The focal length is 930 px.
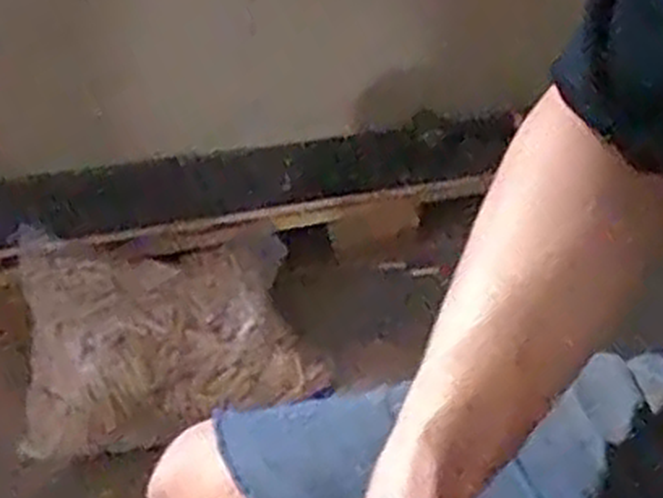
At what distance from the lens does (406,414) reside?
1.341 feet

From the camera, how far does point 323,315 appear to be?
46.81 inches

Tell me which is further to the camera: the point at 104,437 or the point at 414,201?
the point at 414,201

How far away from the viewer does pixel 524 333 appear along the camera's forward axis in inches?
16.18

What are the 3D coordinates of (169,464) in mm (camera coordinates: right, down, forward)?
(-100, 133, 578)

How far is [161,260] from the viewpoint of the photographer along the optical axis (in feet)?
3.822

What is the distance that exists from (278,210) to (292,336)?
174 mm

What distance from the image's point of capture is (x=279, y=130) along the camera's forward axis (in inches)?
47.89

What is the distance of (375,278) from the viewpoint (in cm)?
123.5

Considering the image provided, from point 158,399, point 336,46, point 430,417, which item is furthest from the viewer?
point 336,46

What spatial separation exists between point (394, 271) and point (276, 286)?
18.6 centimetres

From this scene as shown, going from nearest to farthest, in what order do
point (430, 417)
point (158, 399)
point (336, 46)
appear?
point (430, 417) < point (158, 399) < point (336, 46)

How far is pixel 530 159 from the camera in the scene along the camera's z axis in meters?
0.436

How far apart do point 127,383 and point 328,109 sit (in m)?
0.431

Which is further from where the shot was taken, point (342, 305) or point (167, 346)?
point (342, 305)

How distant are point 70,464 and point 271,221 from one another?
382mm

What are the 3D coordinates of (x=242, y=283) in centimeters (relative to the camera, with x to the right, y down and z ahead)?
(-10.9, 4.1, 113.8)

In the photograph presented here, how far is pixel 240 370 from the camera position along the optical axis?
3.629 ft

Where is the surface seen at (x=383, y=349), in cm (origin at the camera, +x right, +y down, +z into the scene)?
(6.9, 13.3, 122.7)

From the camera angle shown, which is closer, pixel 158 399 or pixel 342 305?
pixel 158 399

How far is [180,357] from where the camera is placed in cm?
107.2

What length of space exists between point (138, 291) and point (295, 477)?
2.068 ft

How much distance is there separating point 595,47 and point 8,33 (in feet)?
2.210
